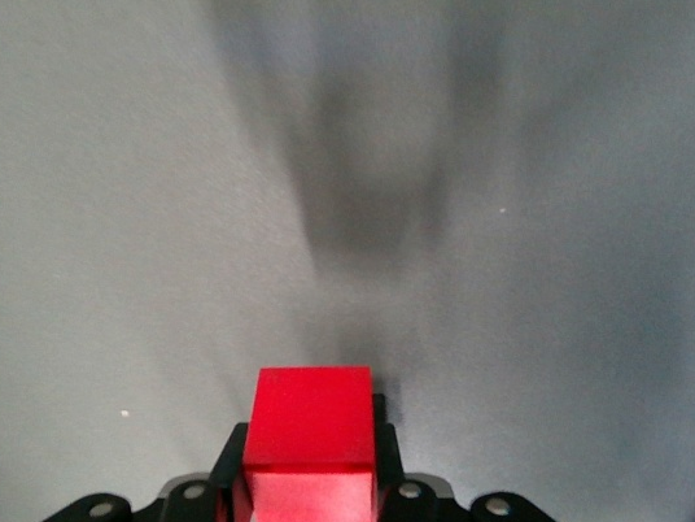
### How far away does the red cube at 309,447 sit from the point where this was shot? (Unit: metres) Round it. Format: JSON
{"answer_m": 0.13}

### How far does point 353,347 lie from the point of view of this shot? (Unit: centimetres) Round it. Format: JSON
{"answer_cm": 23}

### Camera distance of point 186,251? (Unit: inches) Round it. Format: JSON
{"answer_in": 8}

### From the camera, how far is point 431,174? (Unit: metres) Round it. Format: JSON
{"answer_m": 0.18}

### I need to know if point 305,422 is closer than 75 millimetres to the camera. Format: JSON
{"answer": false}

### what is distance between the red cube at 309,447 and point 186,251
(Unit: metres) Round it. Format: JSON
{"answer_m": 0.10}

